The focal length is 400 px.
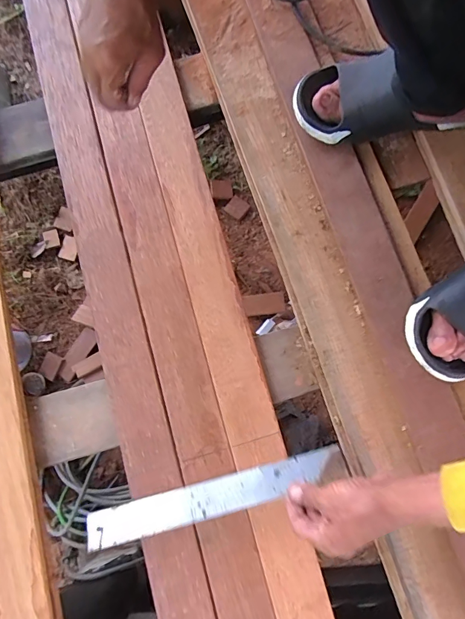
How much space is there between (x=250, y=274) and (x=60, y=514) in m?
0.92

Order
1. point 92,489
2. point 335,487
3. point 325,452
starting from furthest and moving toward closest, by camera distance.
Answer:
point 92,489 → point 325,452 → point 335,487

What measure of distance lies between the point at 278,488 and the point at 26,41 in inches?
80.95

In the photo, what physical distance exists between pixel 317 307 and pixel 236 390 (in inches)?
5.77

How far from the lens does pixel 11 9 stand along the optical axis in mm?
1744

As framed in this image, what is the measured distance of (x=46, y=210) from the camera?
4.727 ft

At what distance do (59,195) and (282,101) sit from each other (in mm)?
1157

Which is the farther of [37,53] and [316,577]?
[37,53]

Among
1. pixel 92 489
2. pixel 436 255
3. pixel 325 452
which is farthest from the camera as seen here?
pixel 436 255

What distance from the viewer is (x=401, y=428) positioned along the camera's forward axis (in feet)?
1.56

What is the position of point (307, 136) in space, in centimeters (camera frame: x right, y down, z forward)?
(9.7, -22.4, 52.1)

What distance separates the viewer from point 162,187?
558 mm

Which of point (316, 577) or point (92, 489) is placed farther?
point (92, 489)

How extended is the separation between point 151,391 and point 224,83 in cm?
43.6

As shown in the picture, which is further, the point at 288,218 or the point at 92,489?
the point at 92,489

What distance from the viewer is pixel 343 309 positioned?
1.649 ft

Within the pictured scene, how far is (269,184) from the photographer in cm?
53.8

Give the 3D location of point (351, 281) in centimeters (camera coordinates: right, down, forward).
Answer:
(14.9, -3.5, 50.4)

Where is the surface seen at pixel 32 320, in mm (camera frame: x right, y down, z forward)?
(-669, 37, 1347)

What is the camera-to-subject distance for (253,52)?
1.874 ft

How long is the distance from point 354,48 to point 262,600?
0.74m

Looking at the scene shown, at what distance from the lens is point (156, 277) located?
1.765ft

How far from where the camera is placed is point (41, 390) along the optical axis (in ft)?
4.26
